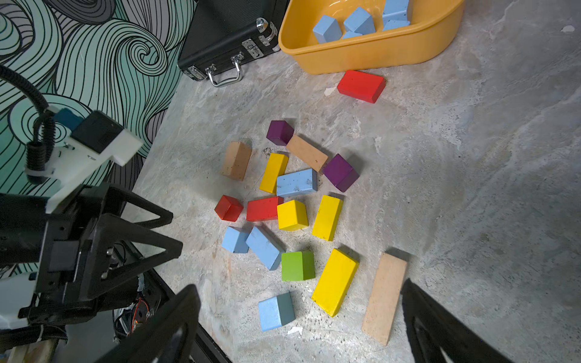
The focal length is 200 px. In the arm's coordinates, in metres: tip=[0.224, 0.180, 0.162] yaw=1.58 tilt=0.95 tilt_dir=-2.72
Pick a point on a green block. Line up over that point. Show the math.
Green block: pixel (297, 261)
Spot straight below the gripper: (367, 279)
Error right in the image ≈ -0.073 m
Error up in the image ≈ 0.017 m
Image right, in the arm's axes = (cos(yaw), sin(yaw)) = (cos(1.58), sin(1.58)) = (-0.009, 1.000)
Image up, in the arm's axes = (-sin(yaw), cos(yaw)) = (-1.000, -0.009)
Move = error right * image right + error up * image up = -0.073 * (-0.009, 1.000) + 0.017 * (-1.000, -0.009) = (-0.016, -0.073) m
Goal = tip + move = (0.224, 0.180) + (-0.016, -0.073) = (0.208, 0.107) m
Distance to move = sqrt((-0.016)^2 + (-0.073)^2) = 0.075 m
Lined up to begin with (within 0.02 m)? 0.075 >= 0.02, so no
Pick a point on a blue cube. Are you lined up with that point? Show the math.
Blue cube: pixel (275, 309)
Spot straight below the gripper: (367, 279)
Error right in the image ≈ -0.104 m
Error up in the image ≈ -0.032 m
Image right, in the arm's axes = (cos(yaw), sin(yaw)) = (cos(1.58), sin(1.58)) = (-0.009, 1.000)
Image up, in the arm's axes = (-sin(yaw), cos(yaw)) = (-1.000, -0.009)
Move = error right * image right + error up * image up = -0.104 * (-0.009, 1.000) + (-0.032) * (-1.000, -0.009) = (0.033, -0.104) m
Goal = tip + move = (0.224, 0.180) + (0.033, -0.104) = (0.257, 0.076) m
Distance to move = sqrt(0.033^2 + (-0.104)^2) = 0.109 m
Lined up (within 0.02 m)? 0.109 >= 0.02, so no
